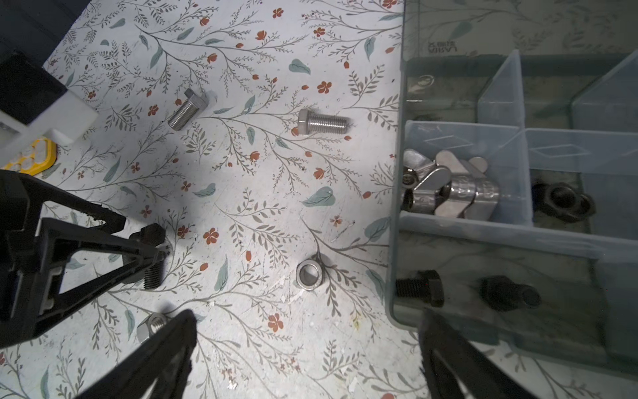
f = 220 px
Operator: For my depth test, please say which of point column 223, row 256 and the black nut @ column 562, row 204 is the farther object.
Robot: Point column 223, row 256.
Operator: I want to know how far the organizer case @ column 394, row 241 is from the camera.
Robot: 15.5 centimeters.
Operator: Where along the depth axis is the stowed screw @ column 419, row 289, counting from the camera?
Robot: 16.8 centimeters.
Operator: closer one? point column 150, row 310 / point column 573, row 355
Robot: Point column 573, row 355.
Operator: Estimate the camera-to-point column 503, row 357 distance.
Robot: 16.2 centimeters.
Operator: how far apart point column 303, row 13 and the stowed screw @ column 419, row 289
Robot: 33.5 centimeters.
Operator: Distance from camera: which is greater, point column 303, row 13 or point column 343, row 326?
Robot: Point column 303, row 13.
